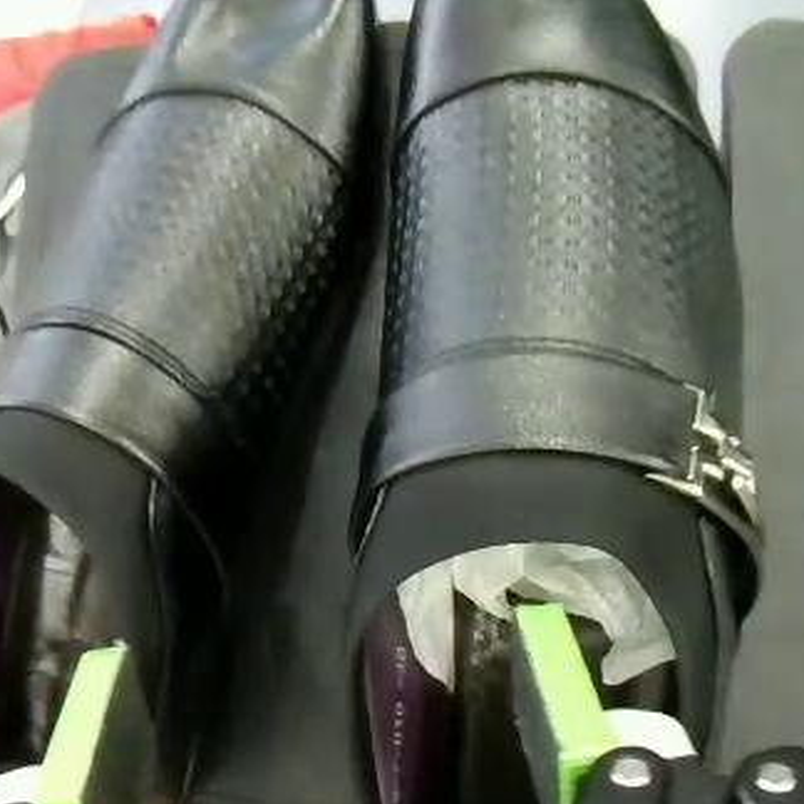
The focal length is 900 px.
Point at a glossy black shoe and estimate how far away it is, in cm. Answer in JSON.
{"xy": [88, 500], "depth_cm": 17.5}
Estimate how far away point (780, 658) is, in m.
0.22
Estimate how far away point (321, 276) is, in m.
0.22
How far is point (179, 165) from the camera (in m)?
0.22
